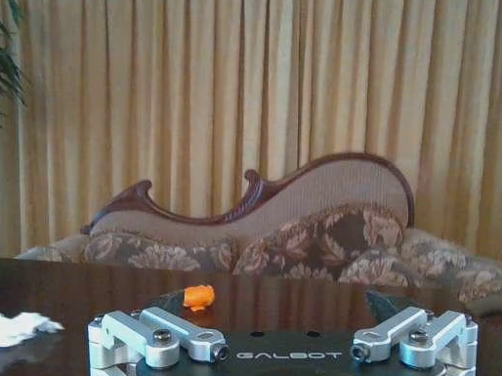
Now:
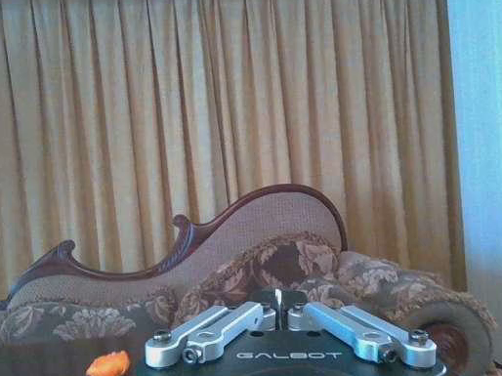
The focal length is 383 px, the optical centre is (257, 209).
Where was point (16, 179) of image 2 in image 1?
[104, 117]
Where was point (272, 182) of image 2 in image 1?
[345, 148]
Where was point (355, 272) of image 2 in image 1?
[419, 251]
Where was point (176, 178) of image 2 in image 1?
[250, 132]
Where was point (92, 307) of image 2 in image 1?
[162, 244]
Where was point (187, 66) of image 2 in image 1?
[274, 20]
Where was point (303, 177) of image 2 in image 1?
[377, 147]
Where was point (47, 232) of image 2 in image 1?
[127, 169]
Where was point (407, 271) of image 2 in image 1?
[477, 258]
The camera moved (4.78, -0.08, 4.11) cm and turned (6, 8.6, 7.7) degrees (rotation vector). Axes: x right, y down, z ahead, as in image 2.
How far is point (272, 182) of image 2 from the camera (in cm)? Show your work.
In image 1: (345, 148)
Lens distortion: small
With the camera's turn undone = (345, 148) rotated by (-6, -8.6, -7.7) degrees = (280, 182)
Parallax in x = 280 - 272 = 8 px, too small to triangulate
Depth by eye ~ 244.2 cm
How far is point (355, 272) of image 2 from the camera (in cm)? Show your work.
In image 1: (419, 251)
Lens distortion: small
With the camera's turn undone = (419, 251) rotated by (-6, -8.6, -7.7) degrees = (363, 271)
Parallax in x = 363 - 355 = 8 px, too small to triangulate
Depth by eye ~ 151.2 cm
